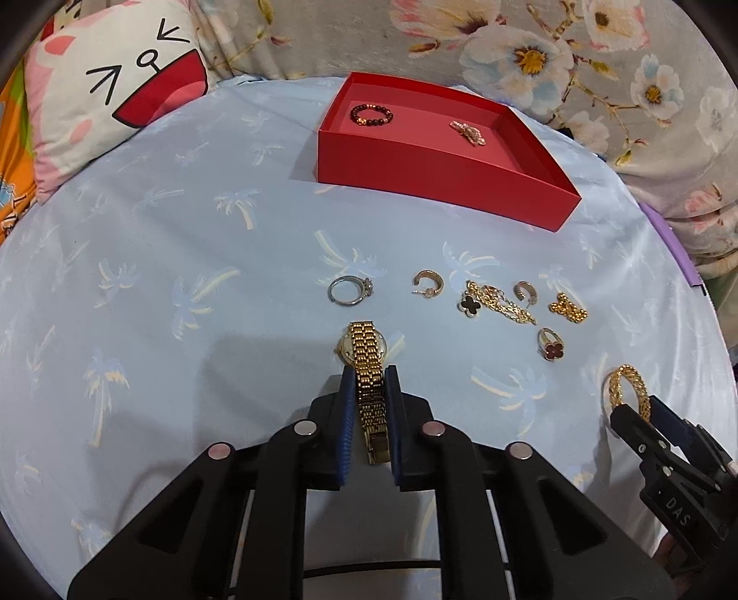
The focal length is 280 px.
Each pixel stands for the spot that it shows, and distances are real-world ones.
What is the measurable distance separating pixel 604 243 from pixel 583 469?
274 mm

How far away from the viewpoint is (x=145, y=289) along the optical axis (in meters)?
0.136

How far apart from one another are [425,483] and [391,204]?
19.6 cm

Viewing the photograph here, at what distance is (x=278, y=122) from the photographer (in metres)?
0.281

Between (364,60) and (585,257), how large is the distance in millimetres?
483

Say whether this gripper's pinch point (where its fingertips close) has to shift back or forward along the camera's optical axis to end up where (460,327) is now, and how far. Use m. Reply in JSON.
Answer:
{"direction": "forward", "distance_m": 0.026}

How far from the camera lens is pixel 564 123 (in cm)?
41.4

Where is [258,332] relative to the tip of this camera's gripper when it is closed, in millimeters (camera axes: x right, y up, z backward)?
(-56, 18, -5)

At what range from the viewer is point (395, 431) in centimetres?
7.9

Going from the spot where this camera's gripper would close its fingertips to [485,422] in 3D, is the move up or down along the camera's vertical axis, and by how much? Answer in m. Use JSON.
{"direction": "down", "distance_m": 0.027}

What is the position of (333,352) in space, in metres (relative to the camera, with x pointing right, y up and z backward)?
(-0.018, -0.026, -0.136)

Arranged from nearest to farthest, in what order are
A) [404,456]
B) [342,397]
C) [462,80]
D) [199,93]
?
[404,456] → [342,397] → [199,93] → [462,80]

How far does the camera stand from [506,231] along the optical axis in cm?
22.0

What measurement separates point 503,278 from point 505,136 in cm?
29.3

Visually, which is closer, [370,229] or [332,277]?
[332,277]

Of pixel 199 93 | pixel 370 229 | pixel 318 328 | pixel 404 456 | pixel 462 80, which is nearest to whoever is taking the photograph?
pixel 404 456

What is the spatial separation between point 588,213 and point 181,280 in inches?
17.98

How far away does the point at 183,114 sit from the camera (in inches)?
11.38

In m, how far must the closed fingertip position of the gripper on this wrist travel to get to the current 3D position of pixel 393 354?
0.018

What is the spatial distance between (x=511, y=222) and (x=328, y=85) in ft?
1.196

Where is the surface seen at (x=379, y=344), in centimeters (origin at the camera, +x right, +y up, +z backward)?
(0.5, -2.2, -14.0)

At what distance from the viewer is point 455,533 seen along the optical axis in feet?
0.131

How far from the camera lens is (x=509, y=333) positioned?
0.521 ft

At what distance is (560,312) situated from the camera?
0.579 ft

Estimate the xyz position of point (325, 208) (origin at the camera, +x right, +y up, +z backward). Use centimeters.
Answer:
(-3.2, 6.7, -19.9)

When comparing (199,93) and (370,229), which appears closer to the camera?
(370,229)

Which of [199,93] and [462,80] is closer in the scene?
[199,93]
